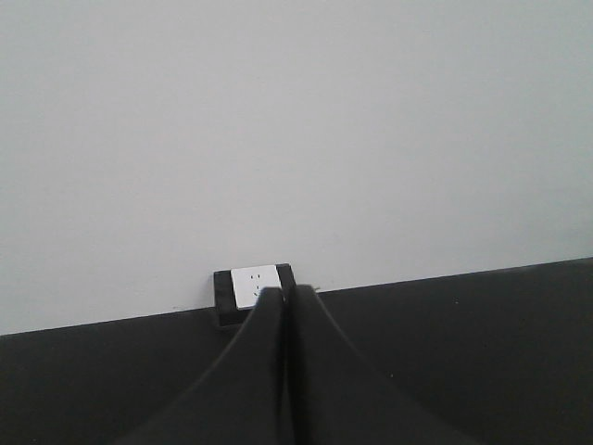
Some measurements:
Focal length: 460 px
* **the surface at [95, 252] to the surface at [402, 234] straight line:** 593 millimetres
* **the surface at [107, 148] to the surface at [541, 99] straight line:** 863 millimetres
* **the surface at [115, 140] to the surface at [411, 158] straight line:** 559 millimetres
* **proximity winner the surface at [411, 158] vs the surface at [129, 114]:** the surface at [129, 114]
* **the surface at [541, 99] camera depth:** 959 millimetres
